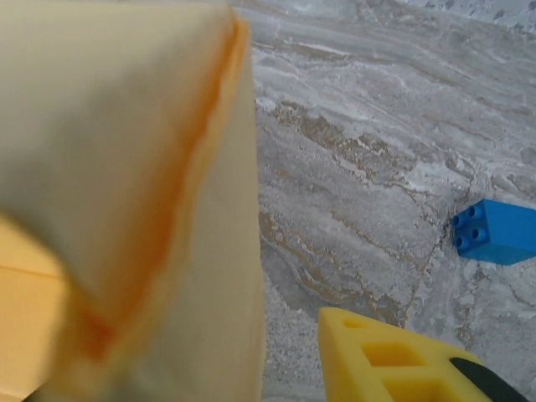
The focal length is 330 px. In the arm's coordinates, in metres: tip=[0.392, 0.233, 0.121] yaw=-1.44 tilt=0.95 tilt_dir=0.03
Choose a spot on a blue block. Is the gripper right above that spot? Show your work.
Blue block: pixel (494, 230)
Where the gripper would land: (248, 352)
Gap right in the picture ≈ 0.154 m
Gap up in the picture ≈ 0.066 m
Picture right, in the arm's axes = (cos(yaw), sin(yaw)) = (cos(-1.44), sin(-1.44)) = (0.130, -0.991)
Picture up, in the arm's axes = (-sin(yaw), cos(yaw)) = (0.991, 0.130)
Move = gap right × picture right + gap up × picture up = 0.154 × (0.130, -0.991) + 0.066 × (0.991, 0.130) = (0.085, -0.144) m
Goal = tip + move = (0.392, 0.233) + (0.085, -0.144) = (0.477, 0.089) m
Distance to move = √(0.085² + (-0.144)²) = 0.167 m
Lined up (within 0.02 m)? 0.167 ≥ 0.02, so no
